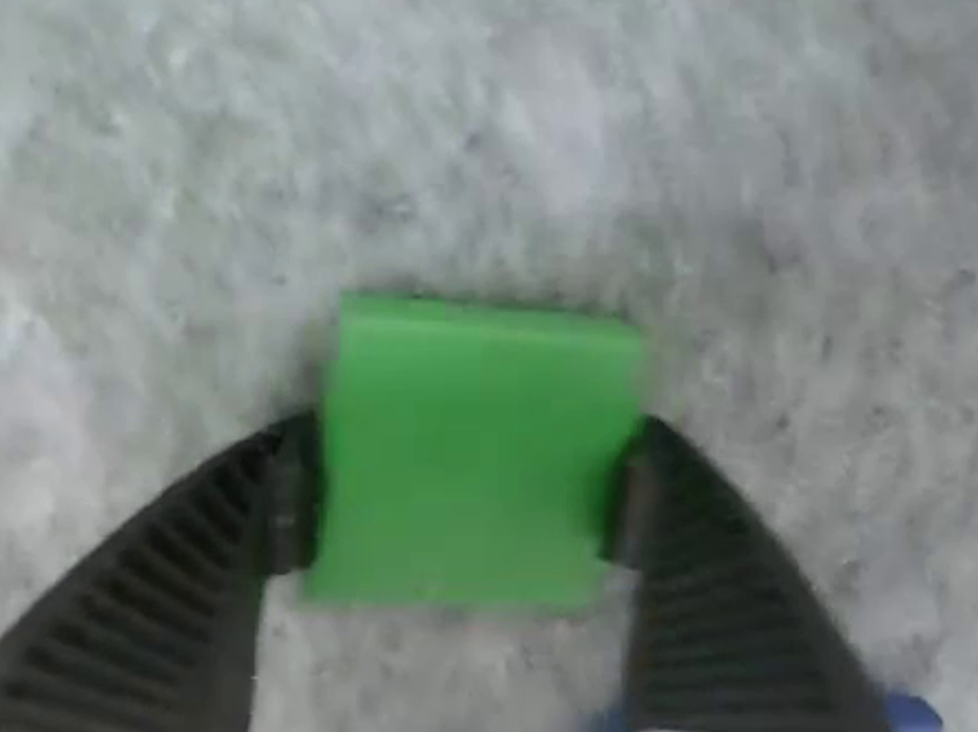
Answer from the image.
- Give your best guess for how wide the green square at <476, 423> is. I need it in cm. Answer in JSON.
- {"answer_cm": 3.2}
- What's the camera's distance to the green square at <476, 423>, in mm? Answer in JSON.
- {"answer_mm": 107}
